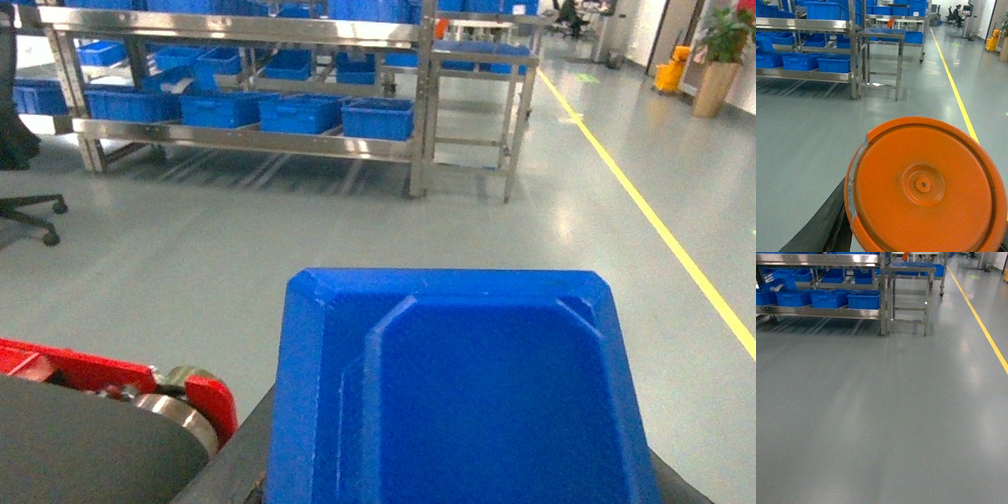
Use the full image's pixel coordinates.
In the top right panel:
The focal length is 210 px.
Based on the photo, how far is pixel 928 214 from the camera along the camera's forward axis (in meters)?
0.07

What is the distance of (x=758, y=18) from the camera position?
7.216ft

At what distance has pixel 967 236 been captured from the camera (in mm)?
62

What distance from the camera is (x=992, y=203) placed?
0.06 m

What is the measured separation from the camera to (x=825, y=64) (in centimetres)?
239.1

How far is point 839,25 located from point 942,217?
7.706 ft

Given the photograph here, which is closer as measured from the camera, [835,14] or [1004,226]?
[1004,226]

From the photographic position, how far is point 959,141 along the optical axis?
0.07 m

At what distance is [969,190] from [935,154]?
15 mm

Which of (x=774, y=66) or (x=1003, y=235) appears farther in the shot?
(x=774, y=66)

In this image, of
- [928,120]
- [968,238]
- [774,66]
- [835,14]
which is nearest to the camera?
[968,238]

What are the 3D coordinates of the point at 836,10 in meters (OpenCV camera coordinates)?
(-0.447, -1.123, 2.090)

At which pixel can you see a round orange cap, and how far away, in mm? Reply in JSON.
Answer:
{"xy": [925, 184], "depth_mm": 67}

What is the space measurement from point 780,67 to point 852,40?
981 millimetres

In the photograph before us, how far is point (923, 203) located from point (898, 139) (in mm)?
21

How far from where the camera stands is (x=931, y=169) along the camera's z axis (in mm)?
68

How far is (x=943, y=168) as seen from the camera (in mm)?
67

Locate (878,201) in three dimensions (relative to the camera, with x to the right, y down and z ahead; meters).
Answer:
(-0.001, 0.023, 0.066)
